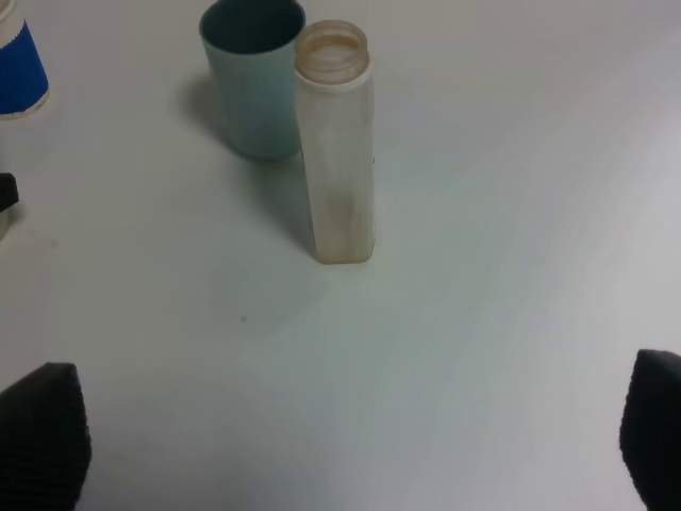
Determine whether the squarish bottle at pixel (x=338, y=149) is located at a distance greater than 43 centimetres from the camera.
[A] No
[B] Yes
[A]
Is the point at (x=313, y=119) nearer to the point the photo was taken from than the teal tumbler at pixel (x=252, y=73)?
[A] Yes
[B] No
[A]
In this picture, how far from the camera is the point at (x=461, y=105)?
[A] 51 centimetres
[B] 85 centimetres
[A]
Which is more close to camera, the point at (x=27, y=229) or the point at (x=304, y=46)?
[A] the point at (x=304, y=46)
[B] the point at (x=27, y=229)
[A]
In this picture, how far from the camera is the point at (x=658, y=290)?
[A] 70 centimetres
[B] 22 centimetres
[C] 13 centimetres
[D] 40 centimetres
[D]
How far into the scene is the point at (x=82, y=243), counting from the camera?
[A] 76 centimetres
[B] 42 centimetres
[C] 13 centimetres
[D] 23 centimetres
[B]
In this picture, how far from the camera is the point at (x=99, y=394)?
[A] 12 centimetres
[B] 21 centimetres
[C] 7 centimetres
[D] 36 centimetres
[D]
